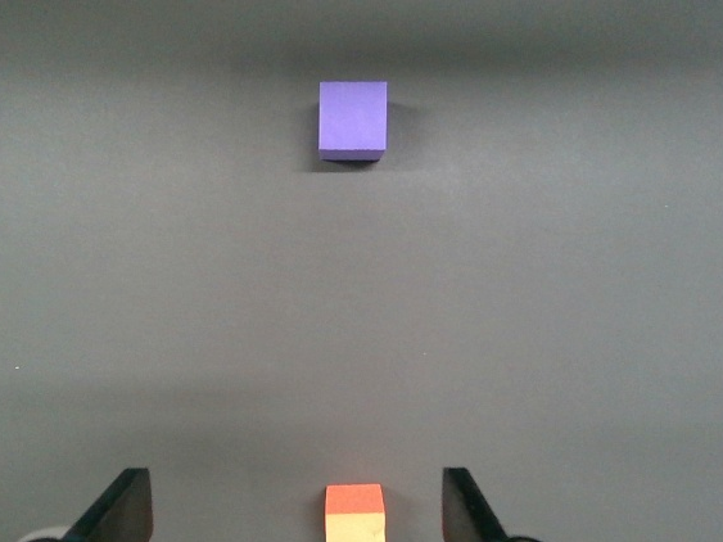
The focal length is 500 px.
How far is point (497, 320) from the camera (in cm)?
52.6
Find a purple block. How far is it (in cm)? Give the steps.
Pixel: (351, 105)
Endpoints: (352, 82), (352, 159)
Span in pixels = 159 - 82 = 77 px
Real span ≈ 6.8 cm
Distance from the camera = focal length · real span / span in pixels = 500 · 6.8 / 77 = 44.2 cm
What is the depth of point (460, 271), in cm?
52.0
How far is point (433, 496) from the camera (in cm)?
55.6
